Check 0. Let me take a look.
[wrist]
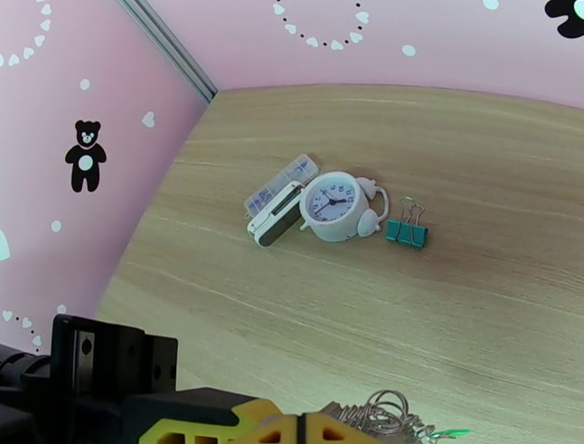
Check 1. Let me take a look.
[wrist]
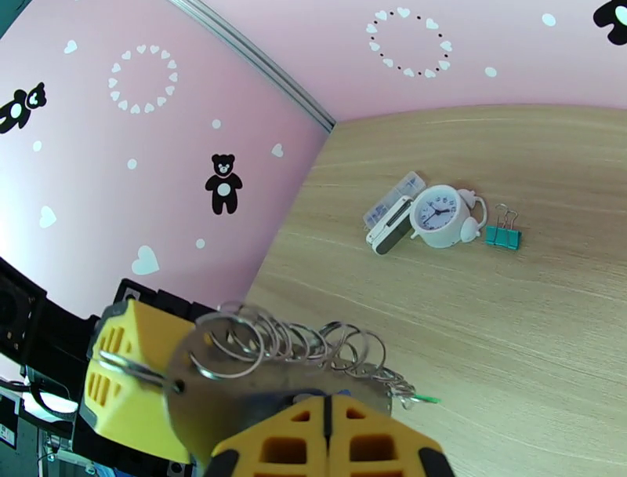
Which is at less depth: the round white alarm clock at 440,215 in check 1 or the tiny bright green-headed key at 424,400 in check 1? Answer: The tiny bright green-headed key.
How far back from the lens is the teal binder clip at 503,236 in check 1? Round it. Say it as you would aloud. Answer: Thirty-nine centimetres.
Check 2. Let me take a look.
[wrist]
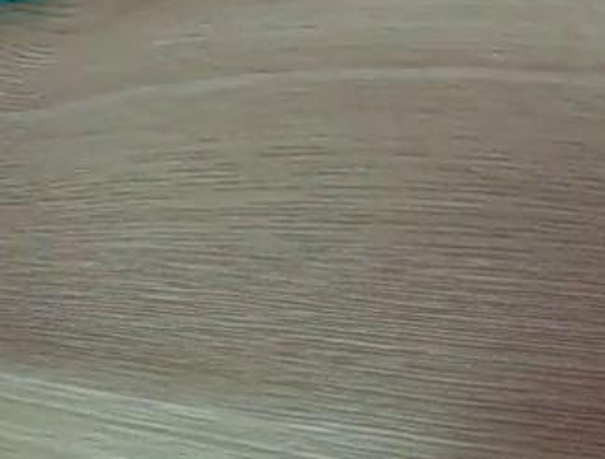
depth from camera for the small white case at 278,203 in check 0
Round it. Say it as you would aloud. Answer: Fifty-five centimetres.
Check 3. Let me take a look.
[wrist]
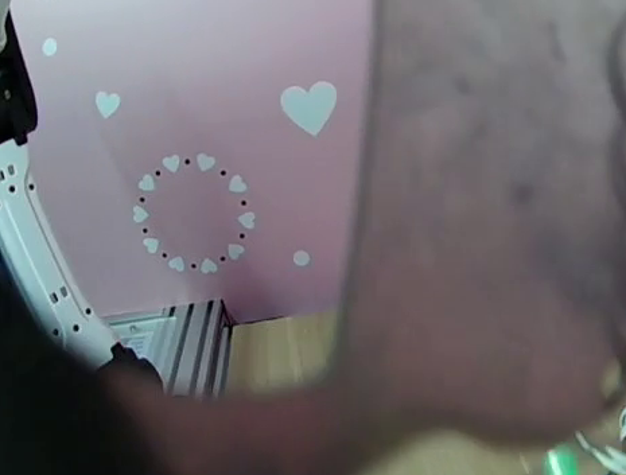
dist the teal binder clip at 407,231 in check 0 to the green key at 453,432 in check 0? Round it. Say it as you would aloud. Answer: Twenty-five centimetres.
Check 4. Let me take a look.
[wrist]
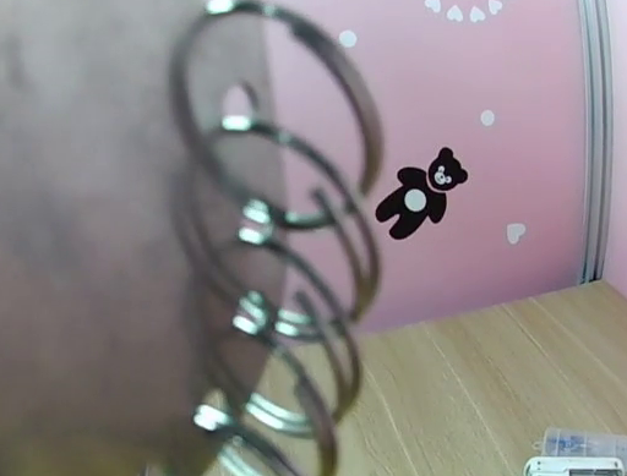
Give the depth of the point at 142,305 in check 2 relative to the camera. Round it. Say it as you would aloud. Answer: Twenty centimetres.
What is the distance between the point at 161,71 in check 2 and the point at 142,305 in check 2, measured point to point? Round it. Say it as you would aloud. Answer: Six centimetres.
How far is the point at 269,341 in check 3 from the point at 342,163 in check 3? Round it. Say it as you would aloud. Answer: Twenty-four centimetres.
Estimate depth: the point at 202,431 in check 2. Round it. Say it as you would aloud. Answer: Eighteen centimetres.
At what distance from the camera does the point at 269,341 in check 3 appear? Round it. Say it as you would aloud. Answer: Sixty-eight centimetres.
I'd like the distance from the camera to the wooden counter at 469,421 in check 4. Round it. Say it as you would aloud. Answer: Fifty centimetres.
